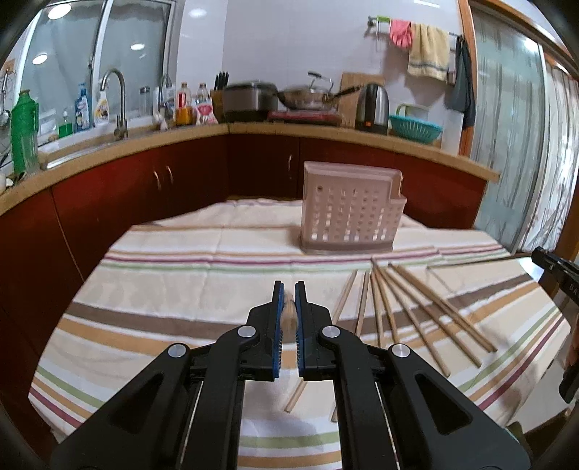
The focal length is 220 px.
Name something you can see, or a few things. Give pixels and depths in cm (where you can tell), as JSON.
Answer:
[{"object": "counter", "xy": [145, 145], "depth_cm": 55.7}, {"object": "round table", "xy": [174, 275], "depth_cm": 31.3}, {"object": "wooden chopstick", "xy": [288, 318]}, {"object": "pink perforated utensil holder", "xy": [349, 213], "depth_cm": 35.0}]

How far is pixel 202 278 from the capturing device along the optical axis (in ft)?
1.026

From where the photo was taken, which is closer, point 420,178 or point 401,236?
point 401,236

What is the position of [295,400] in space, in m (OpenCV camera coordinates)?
(0.006, 0.161, 0.170)

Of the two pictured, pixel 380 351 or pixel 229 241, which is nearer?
pixel 380 351

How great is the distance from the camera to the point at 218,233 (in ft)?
1.399

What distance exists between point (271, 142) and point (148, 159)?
0.481 metres

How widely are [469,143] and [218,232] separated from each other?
1.325 metres

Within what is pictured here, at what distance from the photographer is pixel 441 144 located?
2.845ft

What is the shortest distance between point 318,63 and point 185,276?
54.51 inches

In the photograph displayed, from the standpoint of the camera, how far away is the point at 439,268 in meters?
0.352

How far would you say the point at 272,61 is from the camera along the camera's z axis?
1.167 metres

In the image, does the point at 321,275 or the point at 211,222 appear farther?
the point at 211,222

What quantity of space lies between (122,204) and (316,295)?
63.3cm

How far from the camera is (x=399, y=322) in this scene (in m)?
0.254

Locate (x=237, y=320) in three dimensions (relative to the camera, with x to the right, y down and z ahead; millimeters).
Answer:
(-65, 107, 255)

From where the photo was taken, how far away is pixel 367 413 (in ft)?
0.127

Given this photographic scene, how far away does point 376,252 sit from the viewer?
391mm
